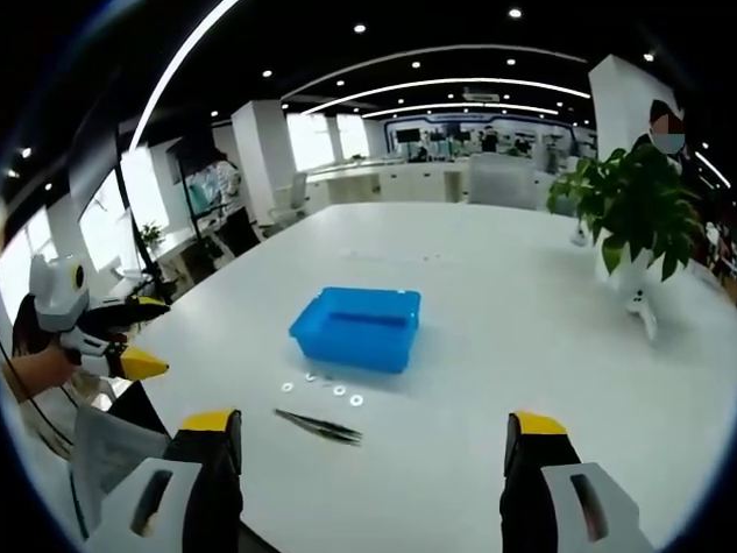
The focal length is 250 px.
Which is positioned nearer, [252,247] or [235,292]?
[235,292]

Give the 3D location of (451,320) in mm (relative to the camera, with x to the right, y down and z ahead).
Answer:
(131, 69, 371)

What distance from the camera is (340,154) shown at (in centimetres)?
532.5

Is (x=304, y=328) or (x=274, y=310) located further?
(x=274, y=310)

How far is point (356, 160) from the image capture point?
489.8 cm

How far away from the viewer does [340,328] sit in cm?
39.0

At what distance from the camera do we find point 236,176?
1789mm

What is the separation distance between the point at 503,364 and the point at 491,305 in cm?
13.1

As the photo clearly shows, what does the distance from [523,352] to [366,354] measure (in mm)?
221

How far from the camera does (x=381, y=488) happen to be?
171 millimetres

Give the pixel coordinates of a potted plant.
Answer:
[631,196]

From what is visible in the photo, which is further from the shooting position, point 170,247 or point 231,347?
point 170,247

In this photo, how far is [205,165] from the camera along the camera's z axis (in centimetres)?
132.0

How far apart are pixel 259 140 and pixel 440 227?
351.0 centimetres

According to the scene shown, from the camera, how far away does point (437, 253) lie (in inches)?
23.11

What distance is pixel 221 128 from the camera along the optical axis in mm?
3332

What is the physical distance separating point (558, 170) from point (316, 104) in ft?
14.789

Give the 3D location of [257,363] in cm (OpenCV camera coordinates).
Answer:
(-17.7, 13.6, 34.7)
